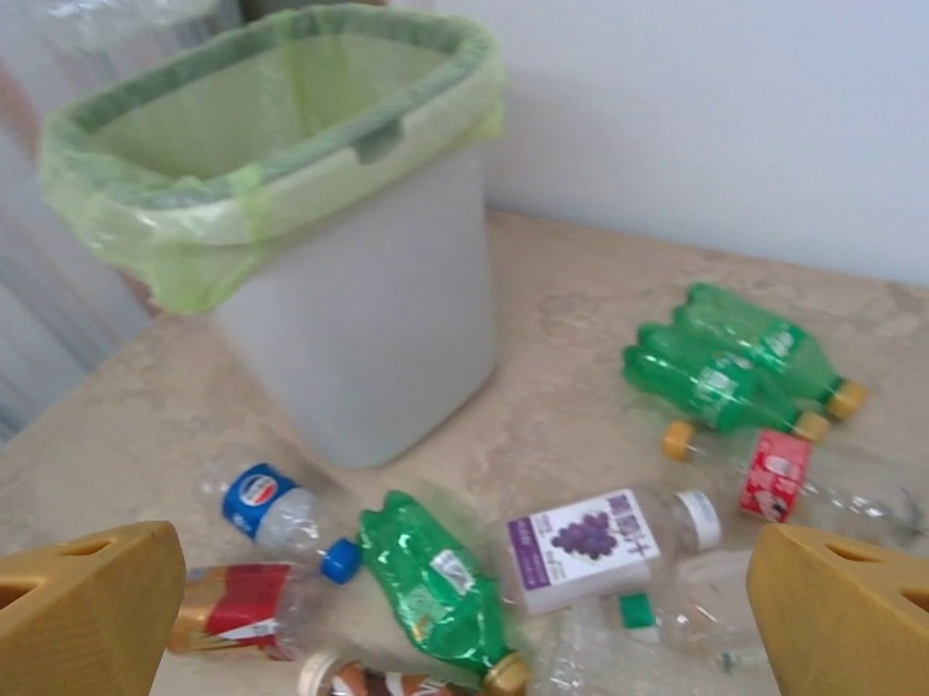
* **TCP lateral offset to the crushed green bottle at pixel (428, 580):** left: 25 millimetres
* **the purple-labelled bottle at pixel (595, 544) horizontal side vs hand:** right
* **jaw tips to the bin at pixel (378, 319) forward along the gripper's pointing direction:** 284 millimetres
* **lateral gap from the gripper to the red-labelled bottle at pixel (774, 476):** right: 207 millimetres
* **fingertips to the crushed green bottle at pixel (428, 580) along approach axis:** 208 millimetres
* **lateral correction for the blue-labelled bottle at pixel (276, 508):** left: 144 millimetres
